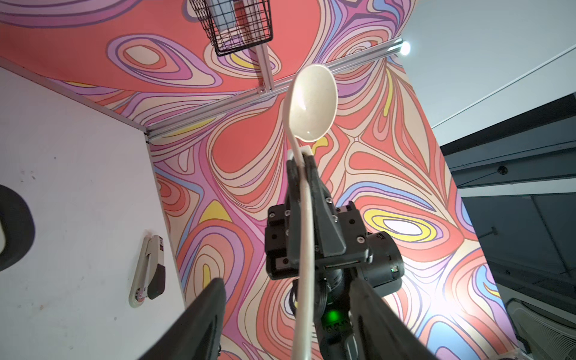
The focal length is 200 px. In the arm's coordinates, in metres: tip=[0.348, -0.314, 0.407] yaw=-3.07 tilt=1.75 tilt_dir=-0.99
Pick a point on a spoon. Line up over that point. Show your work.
Spoon: at (309, 113)
Going straight down, the gripper lands at: (289, 291)
Offset right in the image: about -0.119 m (measured parallel to the ground, though from here the point appears right of the landing spot)
Offset up in the image: about 0.151 m
Image right, in the arm's axes = (cos(yaw), sin(yaw)) = (cos(-3.07), sin(-3.07)) = (-0.997, -0.072)
Image up, in the arm's axes = (-sin(yaw), cos(yaw)) = (0.072, -0.997)
Move = offset right * image right + offset up * image up = -0.119 * (-0.997, -0.072) + 0.151 * (0.072, -0.997) = (0.130, -0.142) m
Target = tip + move = (0.348, -0.314) + (0.130, -0.142) = (0.478, -0.456) m
Length of the move = sqrt(0.130^2 + (-0.142)^2) = 0.193 m
Lined up already (within 0.02 m)? 0.193 >= 0.02, so no
